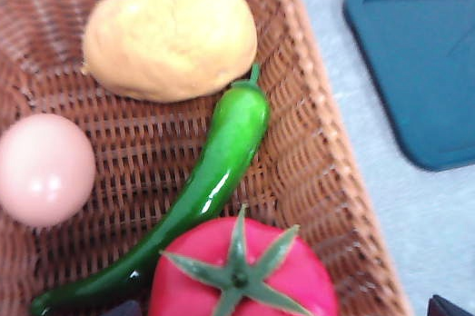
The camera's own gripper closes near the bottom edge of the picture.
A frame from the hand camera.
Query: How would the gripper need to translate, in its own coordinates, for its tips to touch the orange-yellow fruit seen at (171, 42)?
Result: 5.8 centimetres to the left, 7.7 centimetres up, 11.6 centimetres forward
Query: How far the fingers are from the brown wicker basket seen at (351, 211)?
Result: 8.4 centimetres
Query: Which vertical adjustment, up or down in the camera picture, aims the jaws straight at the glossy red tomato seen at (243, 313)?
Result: Down
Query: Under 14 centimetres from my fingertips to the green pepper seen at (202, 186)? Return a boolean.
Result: True
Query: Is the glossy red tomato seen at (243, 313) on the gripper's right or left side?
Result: Left
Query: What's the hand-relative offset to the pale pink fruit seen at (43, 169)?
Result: 11.2 centimetres to the left, 2.2 centimetres up, 7.9 centimetres forward
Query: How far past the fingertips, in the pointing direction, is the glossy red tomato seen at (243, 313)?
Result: 2.4 centimetres
